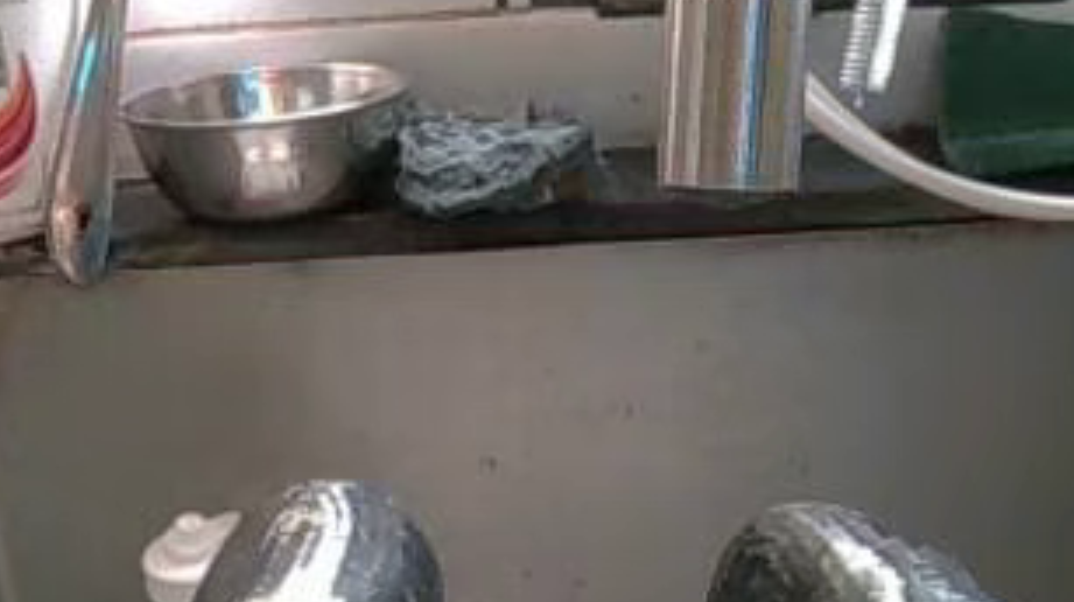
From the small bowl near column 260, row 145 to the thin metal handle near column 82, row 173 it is 5 cm.
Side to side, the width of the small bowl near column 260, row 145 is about 7 cm.
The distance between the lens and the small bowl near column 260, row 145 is 40 cm.
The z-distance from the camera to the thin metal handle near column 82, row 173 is 41 cm.
